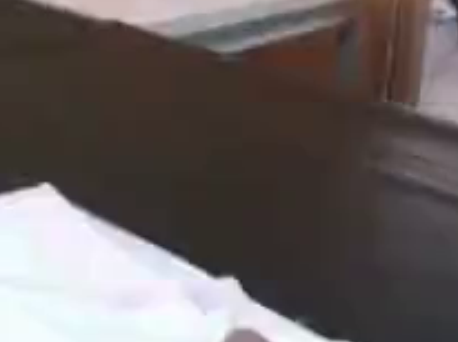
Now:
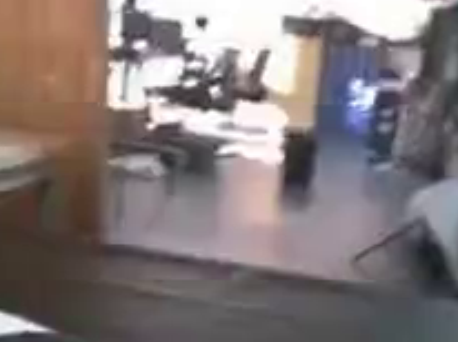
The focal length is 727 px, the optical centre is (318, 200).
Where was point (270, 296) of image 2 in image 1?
out of view
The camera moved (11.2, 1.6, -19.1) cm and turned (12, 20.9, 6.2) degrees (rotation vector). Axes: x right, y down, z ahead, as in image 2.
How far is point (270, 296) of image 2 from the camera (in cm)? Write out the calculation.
Match in image 1: out of view, so can't triangulate
Estimated depth ≈ 64.6 cm
